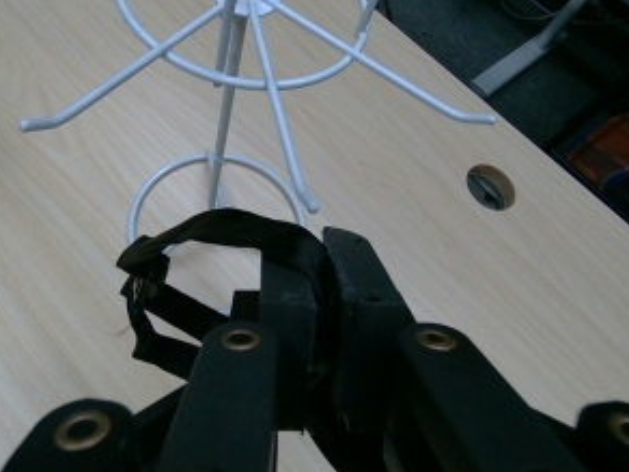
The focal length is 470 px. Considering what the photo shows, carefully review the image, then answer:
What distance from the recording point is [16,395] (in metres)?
0.273

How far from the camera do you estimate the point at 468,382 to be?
6.5 centimetres

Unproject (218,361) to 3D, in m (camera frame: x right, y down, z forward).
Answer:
(-0.014, 0.018, 0.067)

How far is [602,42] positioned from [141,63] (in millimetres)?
1856

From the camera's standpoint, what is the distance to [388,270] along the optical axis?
15.01 inches

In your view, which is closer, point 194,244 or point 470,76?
point 194,244

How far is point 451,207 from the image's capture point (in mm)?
424

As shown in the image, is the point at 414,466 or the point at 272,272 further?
the point at 272,272

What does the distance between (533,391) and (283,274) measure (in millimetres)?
347

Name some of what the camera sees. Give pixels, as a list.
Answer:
- strap [218, 231]
- rack [227, 52]

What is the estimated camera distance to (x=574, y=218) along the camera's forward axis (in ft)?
1.495

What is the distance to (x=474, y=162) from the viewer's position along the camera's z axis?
1.490ft

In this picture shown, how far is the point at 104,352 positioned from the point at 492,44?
61.05 inches

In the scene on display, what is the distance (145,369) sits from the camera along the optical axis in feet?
0.986

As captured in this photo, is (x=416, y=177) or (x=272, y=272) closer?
(x=272, y=272)

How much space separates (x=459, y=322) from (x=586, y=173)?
35.16 inches

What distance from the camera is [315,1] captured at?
1.628 feet

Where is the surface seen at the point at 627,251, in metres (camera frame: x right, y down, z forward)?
(0.286, 0.014, 0.456)
